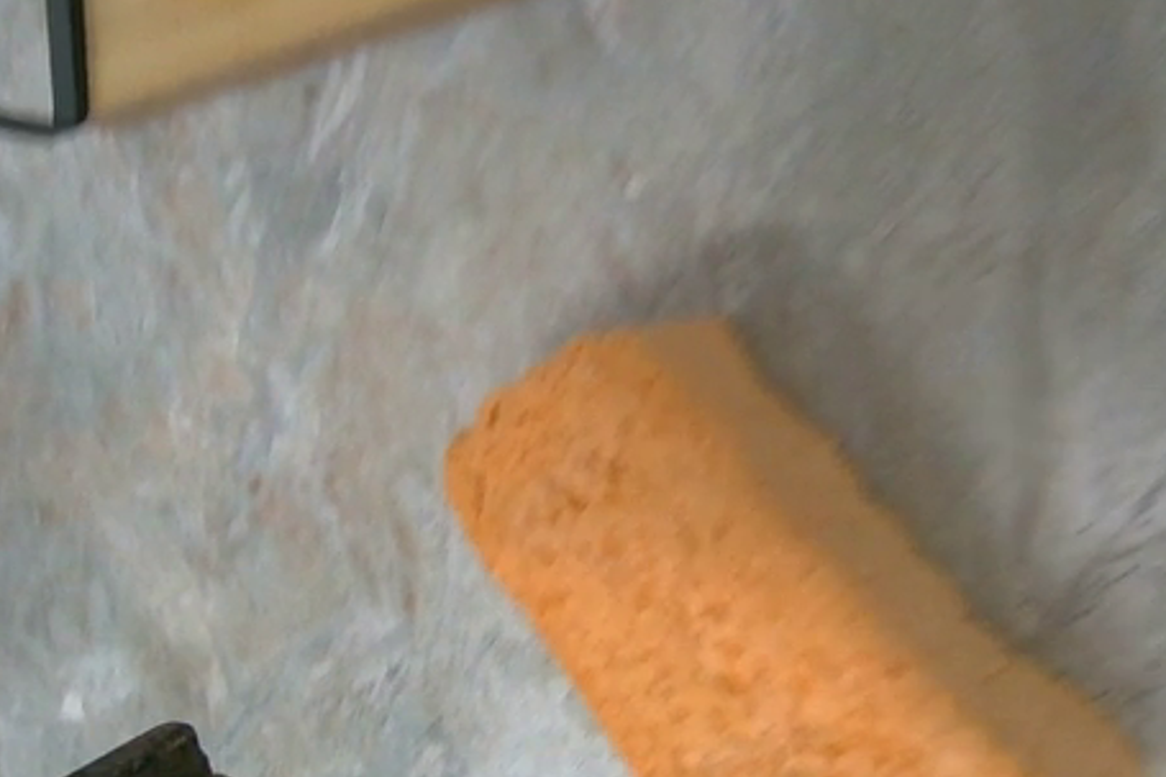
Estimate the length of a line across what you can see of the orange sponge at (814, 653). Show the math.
Physical size ≈ 5.6 cm
Edge pixels: (634, 774), (935, 574)
Size in the image = √((935 - 634)² + (774 - 574)²) = 361 px
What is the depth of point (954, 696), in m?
0.132
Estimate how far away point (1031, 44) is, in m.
0.152
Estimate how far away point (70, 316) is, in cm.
27.8
